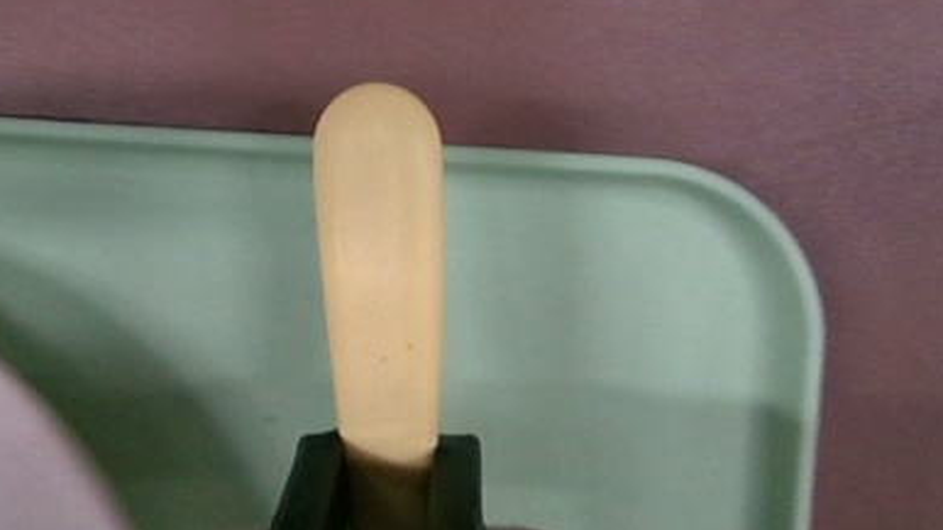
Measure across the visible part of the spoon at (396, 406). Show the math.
True size ~ 1.7 cm
Opposite edges: (335, 406), (438, 406)
Apparent size = 438 - 335 = 103 px
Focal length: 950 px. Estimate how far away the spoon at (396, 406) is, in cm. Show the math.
Depth = focal length * true size / apparent size = 950 * 1.7 / 103 = 15.7 cm
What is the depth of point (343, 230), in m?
0.150
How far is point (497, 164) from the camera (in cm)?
19.1
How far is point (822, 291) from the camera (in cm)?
19.3
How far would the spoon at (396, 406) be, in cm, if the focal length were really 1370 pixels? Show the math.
Depth = focal length * true size / apparent size = 1370 * 1.7 / 103 = 22.6 cm
